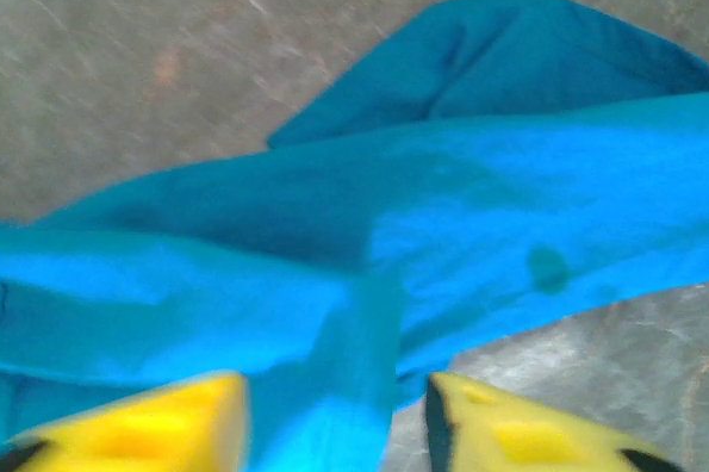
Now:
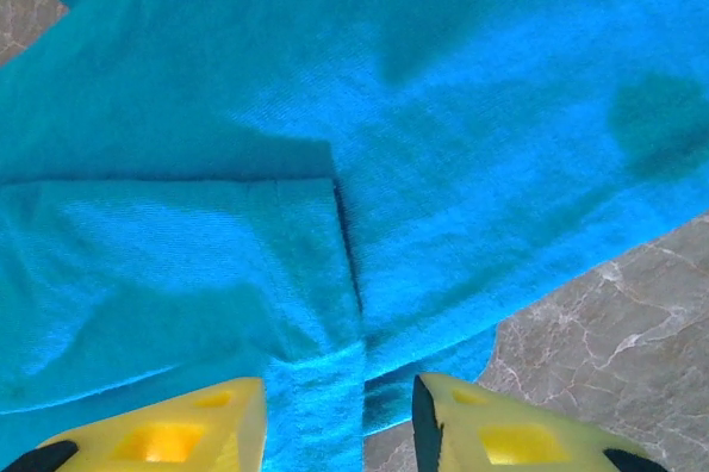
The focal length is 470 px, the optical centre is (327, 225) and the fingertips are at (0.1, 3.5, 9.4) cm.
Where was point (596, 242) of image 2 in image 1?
[515, 316]
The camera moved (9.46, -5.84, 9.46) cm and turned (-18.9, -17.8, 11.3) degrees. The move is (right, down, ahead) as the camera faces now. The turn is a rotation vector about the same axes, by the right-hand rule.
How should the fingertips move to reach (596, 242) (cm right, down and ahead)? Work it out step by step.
Match in image 1: (515, 316)
Lens distortion: small
Without the rotation = (515, 316) rotated by (18.9, 17.8, -11.3) degrees = (719, 98)
Disparity in y = 98 - 242 = -144 px
Pixels from centre = 98 - 225 = -127 px
Depth = (focal length * move down - pixels from centre * move ahead) / disparity = (470 * (-5.84) - (-127) * 9.46) / (-144) = (-2744.8 - (-1201.42)) / (-144) = -1543.38 / (-144) = 10.7 cm
Right of the camera = (x - centre x) * depth / focal length = (596 - 327) * 10.7 / 470 = 6.1 cm
Down from the camera = (y - centre y) * depth / focal length = (242 - 225) * 10.7 / 470 = 0.4 cm
Offset = (right, down, depth) - fingertips = (6.1, 0.4, 10.7) - (0.1, 3.5, 9.4) = (6.0, -3.1, 1.3) cm
Would closing now pinch that exact spot? no
